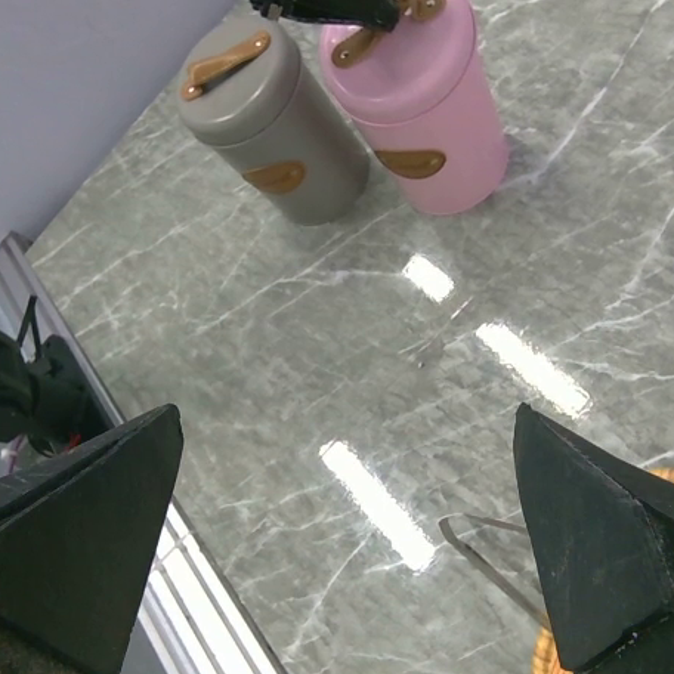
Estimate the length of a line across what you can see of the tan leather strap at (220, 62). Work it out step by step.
Actual span ≈ 7.8 cm
Opposite edges: (182, 89), (265, 32)
Span in the image = √((265 - 182)² + (89 - 32)²) = 101 px
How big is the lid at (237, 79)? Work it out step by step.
Actual span ≈ 10.3 cm
Opposite edges: (189, 128), (285, 32)
Span in the image = √((285 - 189)² + (128 - 32)²) = 136 px
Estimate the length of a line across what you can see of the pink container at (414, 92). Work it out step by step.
Actual span ≈ 9.8 cm
Opposite edges: (356, 124), (488, 89)
Span in the image = √((488 - 356)² + (124 - 89)²) = 137 px
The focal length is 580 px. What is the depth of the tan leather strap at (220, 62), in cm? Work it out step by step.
Depth = focal length × actual span / span in the image = 580 × 7.8 / 101 = 44.8 cm
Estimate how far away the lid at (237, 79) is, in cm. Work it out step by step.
Depth = focal length × actual span / span in the image = 580 × 10.3 / 136 = 43.9 cm
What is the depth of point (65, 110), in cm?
71.0
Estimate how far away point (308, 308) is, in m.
0.554
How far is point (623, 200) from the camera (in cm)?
46.3
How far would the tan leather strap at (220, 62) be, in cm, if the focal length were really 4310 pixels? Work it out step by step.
Depth = focal length × actual span / span in the image = 4310 × 7.8 / 101 = 332.9 cm
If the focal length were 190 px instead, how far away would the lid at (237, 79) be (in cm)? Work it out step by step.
Depth = focal length × actual span / span in the image = 190 × 10.3 / 136 = 14.4 cm
